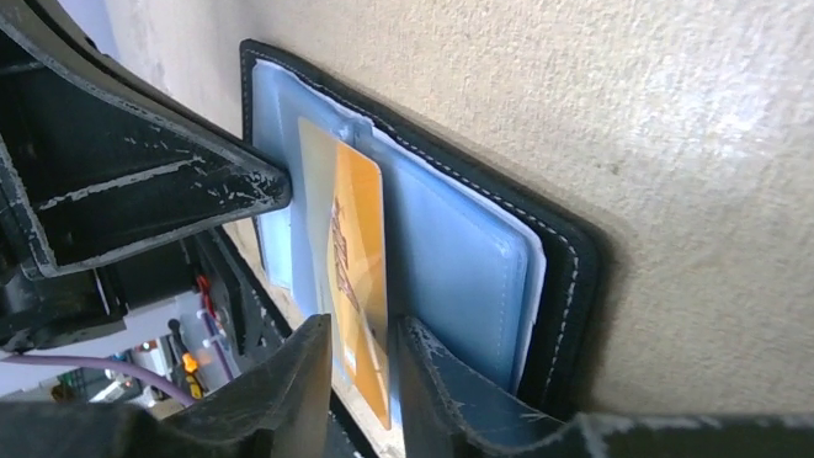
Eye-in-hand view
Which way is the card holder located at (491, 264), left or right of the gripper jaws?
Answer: right
